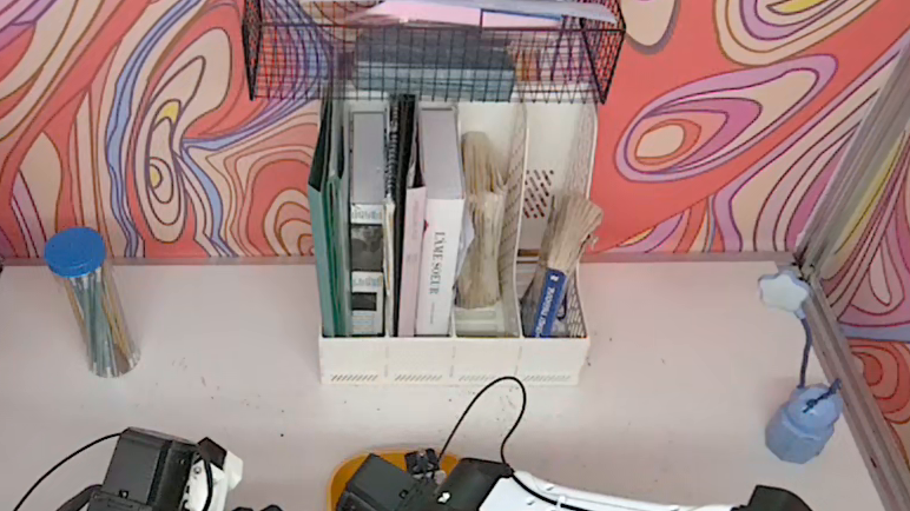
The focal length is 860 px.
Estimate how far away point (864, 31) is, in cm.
100.1
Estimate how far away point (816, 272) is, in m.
1.260
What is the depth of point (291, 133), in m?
1.105
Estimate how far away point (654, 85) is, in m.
1.050
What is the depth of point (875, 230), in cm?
112.5
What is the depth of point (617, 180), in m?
1.169
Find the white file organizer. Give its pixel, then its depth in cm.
(454, 240), 96.4 cm
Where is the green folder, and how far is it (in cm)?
(330, 198), 88.5 cm
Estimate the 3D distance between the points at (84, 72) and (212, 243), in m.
0.301
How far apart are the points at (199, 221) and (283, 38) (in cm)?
30.8
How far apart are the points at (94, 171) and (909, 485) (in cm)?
110.3
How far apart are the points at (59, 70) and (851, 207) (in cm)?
104.9
